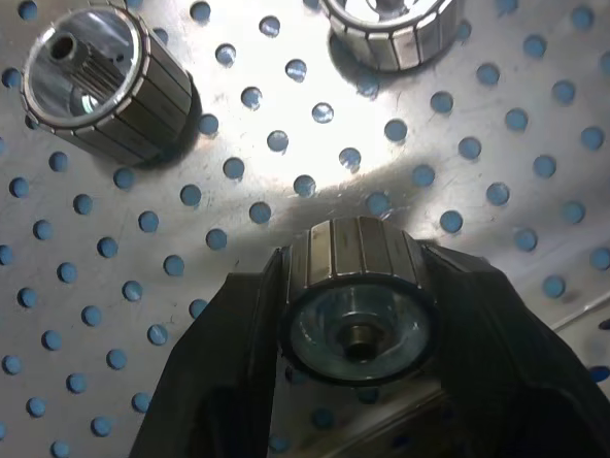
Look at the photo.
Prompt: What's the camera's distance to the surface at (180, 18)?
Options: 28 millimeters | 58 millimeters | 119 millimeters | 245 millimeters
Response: 119 millimeters

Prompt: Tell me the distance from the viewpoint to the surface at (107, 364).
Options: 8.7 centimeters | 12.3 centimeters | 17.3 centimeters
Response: 12.3 centimeters

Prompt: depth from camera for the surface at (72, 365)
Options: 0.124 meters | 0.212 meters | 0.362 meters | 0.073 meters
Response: 0.124 meters

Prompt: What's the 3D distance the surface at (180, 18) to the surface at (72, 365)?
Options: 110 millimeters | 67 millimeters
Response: 110 millimeters

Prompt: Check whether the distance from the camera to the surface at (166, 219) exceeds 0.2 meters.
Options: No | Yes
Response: No

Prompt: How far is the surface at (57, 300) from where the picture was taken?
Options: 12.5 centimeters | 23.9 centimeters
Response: 12.5 centimeters

